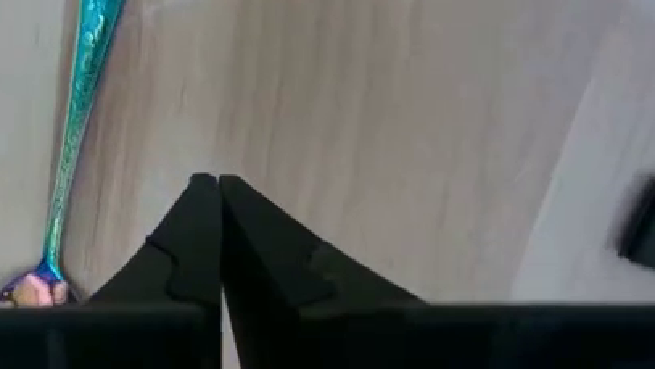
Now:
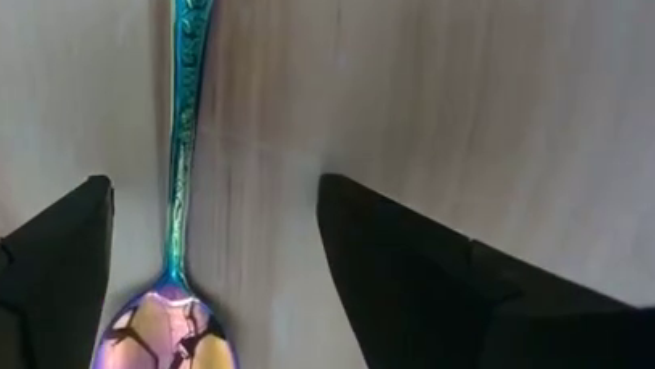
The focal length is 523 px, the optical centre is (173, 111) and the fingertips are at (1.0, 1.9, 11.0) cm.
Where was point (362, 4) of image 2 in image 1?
[200, 82]
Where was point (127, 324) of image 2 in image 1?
[9, 295]
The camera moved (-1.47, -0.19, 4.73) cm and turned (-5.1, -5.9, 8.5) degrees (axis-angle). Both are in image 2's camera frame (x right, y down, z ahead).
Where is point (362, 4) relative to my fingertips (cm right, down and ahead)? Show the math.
In image 1: (200, 82)
Lens distortion: small
With the camera's turn undone = (200, 82) rotated by (5.1, 5.9, -8.5) degrees = (247, 27)
Shift in x = 247 - 362 = -115 px
Pixels from centre = 247 - 173 = 74 px
Depth = (focal length * move right - pixels from centre * move ahead) / shift = (523 * (-1.47) - 74 * 4.73) / (-115) = (-768.81 - 350.02) / (-115) = -1118.83 / (-115) = 9.7 cm
Right of the camera = (x - centre x) * depth / focal length = (362 - 173) * 9.7 / 523 = 3.5 cm
Down from the camera = (y - centre y) * depth / focal length = (4 - 111) * 9.7 / 523 = -2.0 cm
From the fingertips = (right, down, depth) - fingertips = (3.5, -2.0, 9.7) - (1.0, 1.9, 11.0) = (2.5, -3.9, -1.3) cm
Between the fingers? no
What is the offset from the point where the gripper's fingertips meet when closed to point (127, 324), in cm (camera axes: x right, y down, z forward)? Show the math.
In image 1: (9, 295)
Lens distortion: small
With the camera's turn undone = (9, 295) rotated by (5.1, 5.9, -8.5) degrees = (94, 258)
Shift in y = 258 - 324 = -66 px
Pixels from centre = 258 - 111 = 147 px
Depth = (focal length * move down - pixels from centre * move ahead) / shift = (523 * (-0.19) - 147 * 4.73) / (-66) = (-99.37 - 695.31) / (-66) = -794.68 / (-66) = 12.0 cm
Right of the camera = (x - centre x) * depth / focal length = (127 - 173) * 12.0 / 523 = -1.1 cm
Down from the camera = (y - centre y) * depth / focal length = (324 - 111) * 12.0 / 523 = 4.9 cm
From the fingertips = (right, down, depth) - fingertips = (-1.1, 4.9, 12.0) - (1.0, 1.9, 11.0) = (-2.1, 3.0, 1.0) cm
Between the fingers? no
